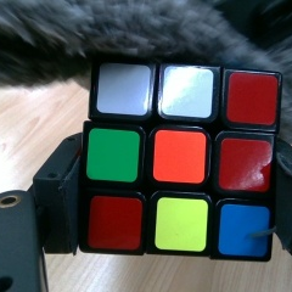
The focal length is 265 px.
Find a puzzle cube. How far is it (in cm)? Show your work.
Pixel: (180, 161)
Edge pixels: (82, 155), (274, 165)
Apparent size = √((274 - 82)² + (165 - 155)²) = 192 px
Real size ≈ 6.1 cm
Depth = focal length × real size / apparent size = 265 × 6.1 / 192 = 8.4 cm
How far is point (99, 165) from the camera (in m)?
0.08
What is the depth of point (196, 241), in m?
0.08
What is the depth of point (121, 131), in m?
0.08
